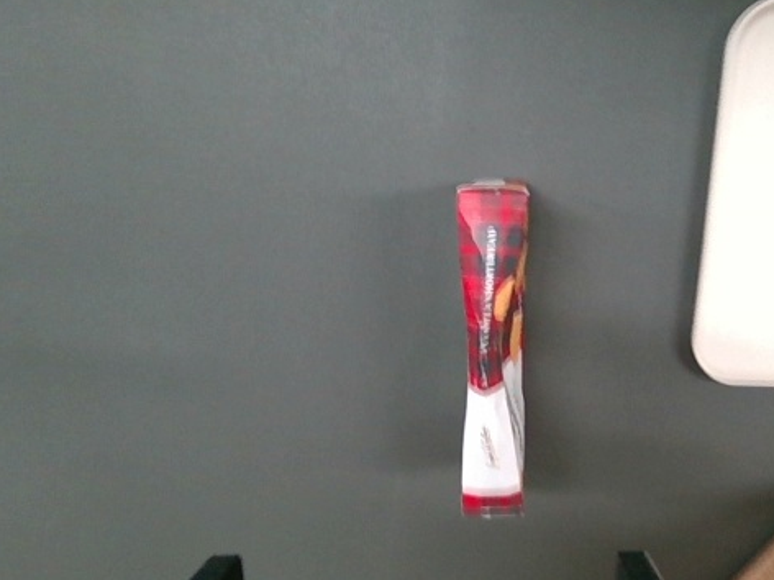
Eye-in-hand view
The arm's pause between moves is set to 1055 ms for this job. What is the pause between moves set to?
The pause between moves is set to 1055 ms.

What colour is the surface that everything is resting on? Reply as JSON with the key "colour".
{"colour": "grey"}

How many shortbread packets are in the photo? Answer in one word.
One

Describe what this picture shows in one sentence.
A long, narrow shortbread packet with a red tartan pattern lies on a plain grey surface, with part of a pale tray at the right edge.

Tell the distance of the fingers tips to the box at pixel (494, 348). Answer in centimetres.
22.6 centimeters.

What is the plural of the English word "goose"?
The plural of "goose" is "geese".

